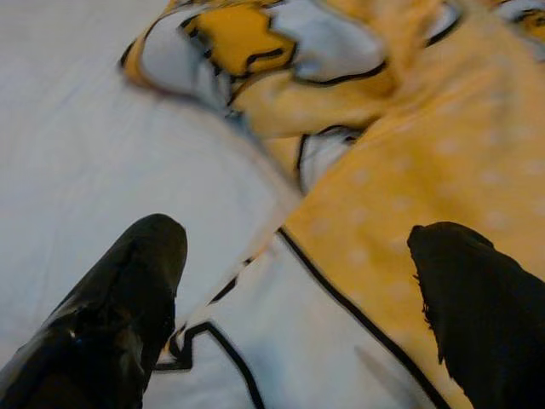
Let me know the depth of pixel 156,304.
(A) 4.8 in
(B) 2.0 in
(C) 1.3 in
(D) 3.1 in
D

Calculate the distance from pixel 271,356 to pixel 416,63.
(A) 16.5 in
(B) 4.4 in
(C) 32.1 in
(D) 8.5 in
D

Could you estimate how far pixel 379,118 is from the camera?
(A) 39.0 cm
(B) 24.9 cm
B

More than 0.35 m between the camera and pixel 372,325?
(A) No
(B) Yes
A

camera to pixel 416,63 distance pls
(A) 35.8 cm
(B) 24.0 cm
B

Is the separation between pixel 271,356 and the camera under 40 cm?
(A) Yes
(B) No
A

